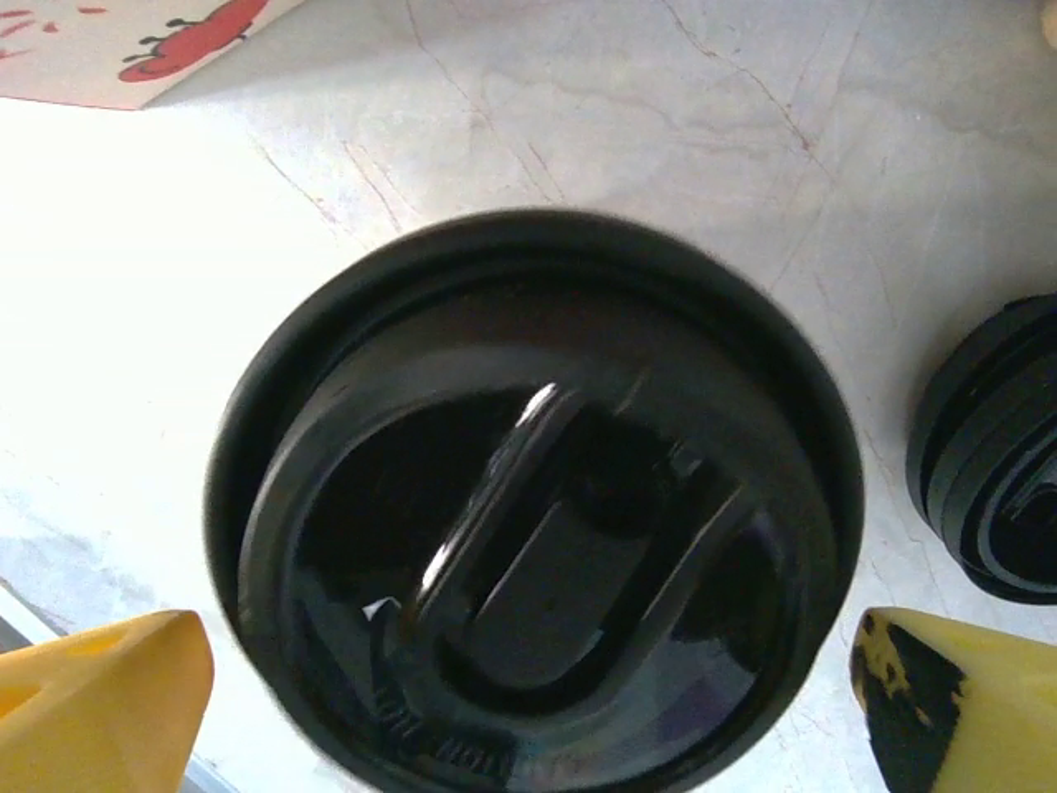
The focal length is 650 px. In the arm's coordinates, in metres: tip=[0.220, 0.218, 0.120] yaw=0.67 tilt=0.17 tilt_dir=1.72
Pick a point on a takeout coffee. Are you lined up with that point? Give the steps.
Takeout coffee: pixel (545, 512)
Where the gripper would land: (531, 643)
Error right in the picture: about 0.002 m
Error up in the picture: about 0.022 m
Picture right, in the arm's axes = (cos(yaw), sin(yaw)) = (cos(0.67), sin(0.67)) = (0.784, 0.621)
Picture up, in the arm's axes = (-sin(yaw), cos(yaw)) = (-0.621, 0.784)
Move = error right * picture right + error up * picture up = 0.002 * (0.784, 0.621) + 0.022 * (-0.621, 0.784) = (-0.012, 0.018) m
New position = tip + move = (0.220, 0.218) + (-0.012, 0.018) = (0.208, 0.236) m
Distance to move = sqrt((-0.012)^2 + 0.018^2) = 0.022 m
Lined up (within 0.02 m)? 0.022 >= 0.02, so no
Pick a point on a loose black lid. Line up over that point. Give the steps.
Loose black lid: pixel (991, 455)
Where the gripper would land: (531, 643)
Error right in the picture: about 0.121 m
Error up in the picture: about -0.002 m
Picture right, in the arm's axes = (cos(yaw), sin(yaw)) = (cos(0.67), sin(0.67)) = (0.784, 0.621)
Picture up, in the arm's axes = (-sin(yaw), cos(yaw)) = (-0.621, 0.784)
Move = error right * picture right + error up * picture up = 0.121 * (0.784, 0.621) + (-0.002) * (-0.621, 0.784) = (0.096, 0.074) m
New position = tip + move = (0.220, 0.218) + (0.096, 0.074) = (0.316, 0.292) m
Distance to move = sqrt(0.096^2 + 0.074^2) = 0.121 m
Already lined up (within 0.02 m)? 0.121 >= 0.02, so no
